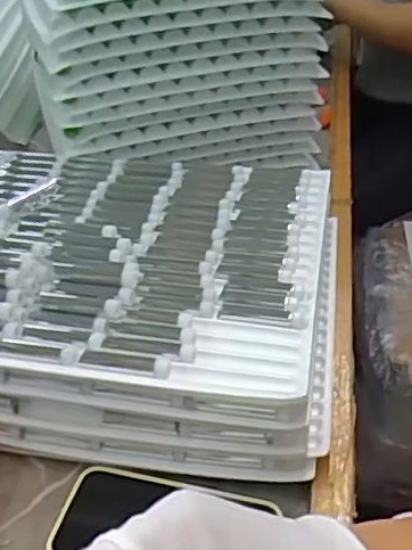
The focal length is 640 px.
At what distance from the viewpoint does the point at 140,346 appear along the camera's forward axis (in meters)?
0.449

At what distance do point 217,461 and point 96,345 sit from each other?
121 mm

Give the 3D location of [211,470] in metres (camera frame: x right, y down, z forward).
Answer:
(0.004, 0.141, 0.464)

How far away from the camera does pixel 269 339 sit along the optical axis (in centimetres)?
46.2

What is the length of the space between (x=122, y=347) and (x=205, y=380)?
6.5 cm

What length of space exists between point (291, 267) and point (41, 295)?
0.654 feet

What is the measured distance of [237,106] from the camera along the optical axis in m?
0.748

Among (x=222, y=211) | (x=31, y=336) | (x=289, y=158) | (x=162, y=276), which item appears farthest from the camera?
(x=289, y=158)

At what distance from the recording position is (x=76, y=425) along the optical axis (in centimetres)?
46.9

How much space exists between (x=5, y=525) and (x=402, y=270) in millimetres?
743

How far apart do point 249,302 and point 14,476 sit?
0.740 ft

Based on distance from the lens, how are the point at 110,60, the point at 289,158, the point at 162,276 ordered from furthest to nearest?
the point at 289,158 → the point at 110,60 → the point at 162,276

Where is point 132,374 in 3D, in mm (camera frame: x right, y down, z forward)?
(-49, 66, 428)

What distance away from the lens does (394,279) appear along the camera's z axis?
1.001 m

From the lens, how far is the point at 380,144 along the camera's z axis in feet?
3.501

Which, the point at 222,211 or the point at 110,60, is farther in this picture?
the point at 110,60

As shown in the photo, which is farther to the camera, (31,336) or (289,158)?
(289,158)

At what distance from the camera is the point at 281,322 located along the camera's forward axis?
47.2 centimetres

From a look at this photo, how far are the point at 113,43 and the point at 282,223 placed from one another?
0.270 meters

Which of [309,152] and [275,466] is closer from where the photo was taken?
[275,466]

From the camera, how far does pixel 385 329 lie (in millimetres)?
900

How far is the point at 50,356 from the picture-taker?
440 millimetres

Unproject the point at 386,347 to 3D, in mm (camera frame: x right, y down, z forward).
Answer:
(245, 99, 873)
